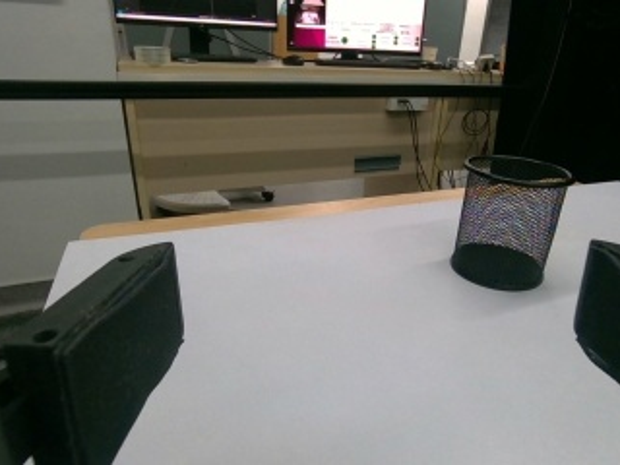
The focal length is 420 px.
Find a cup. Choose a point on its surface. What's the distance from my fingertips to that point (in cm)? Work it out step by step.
Where the fingertips would meet: pixel (367, 260), depth: about 11.4 cm
Cup: pixel (514, 185), depth: about 32.2 cm
Ahead = object depth - fingertip depth = 32.2 - 11.4 = 20.8 cm
Right of the fingertips: about 13.0 cm
Down from the fingertips: about -4.4 cm
Straight-line distance = sqrt(ahead^2 + right^2 + down^2) = sqrt(20.8^2 + 13.0^2 + (-4.4)^2) = 24.9 cm
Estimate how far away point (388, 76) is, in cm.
155.0
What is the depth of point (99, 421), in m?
0.063
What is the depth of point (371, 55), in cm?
183.5
